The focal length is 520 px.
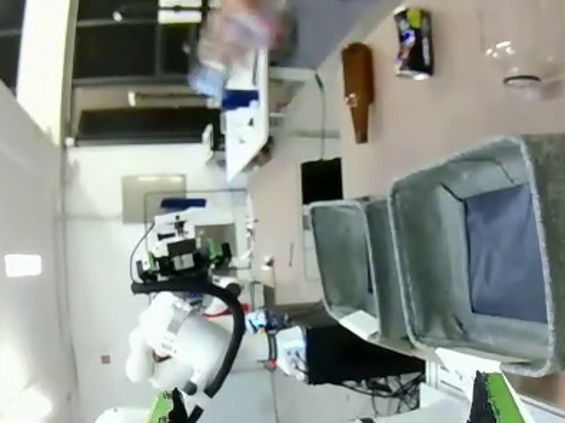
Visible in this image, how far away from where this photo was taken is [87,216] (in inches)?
203.90

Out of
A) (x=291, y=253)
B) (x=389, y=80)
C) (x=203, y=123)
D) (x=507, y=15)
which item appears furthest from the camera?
(x=203, y=123)

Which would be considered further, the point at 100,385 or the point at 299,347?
the point at 100,385

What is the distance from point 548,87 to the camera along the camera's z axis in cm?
51.0

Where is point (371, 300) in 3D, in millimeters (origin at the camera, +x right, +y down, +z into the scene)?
(165, 165, 952)

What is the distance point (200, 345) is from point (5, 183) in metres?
3.74

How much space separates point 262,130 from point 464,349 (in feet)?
6.11

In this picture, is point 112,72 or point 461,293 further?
point 112,72

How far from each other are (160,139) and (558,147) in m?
5.16

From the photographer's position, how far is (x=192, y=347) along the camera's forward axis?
3.200 feet

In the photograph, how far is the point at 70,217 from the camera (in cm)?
514.8

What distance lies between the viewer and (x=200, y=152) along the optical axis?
17.745 feet

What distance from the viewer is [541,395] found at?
1.693 ft

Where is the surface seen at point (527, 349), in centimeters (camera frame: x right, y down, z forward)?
(27.1, 14.9, 51.9)

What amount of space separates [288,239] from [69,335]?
3.68 m

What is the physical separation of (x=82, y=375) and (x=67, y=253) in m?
1.29

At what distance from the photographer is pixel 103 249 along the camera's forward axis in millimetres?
5177

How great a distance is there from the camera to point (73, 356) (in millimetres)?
5061

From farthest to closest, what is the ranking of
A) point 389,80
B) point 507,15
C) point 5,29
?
point 5,29, point 389,80, point 507,15

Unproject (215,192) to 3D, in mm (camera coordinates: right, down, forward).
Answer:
(-697, -206, 5391)

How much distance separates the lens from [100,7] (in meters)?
4.80

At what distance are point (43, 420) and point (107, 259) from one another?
5.947 ft

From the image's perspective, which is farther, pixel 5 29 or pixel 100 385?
pixel 100 385
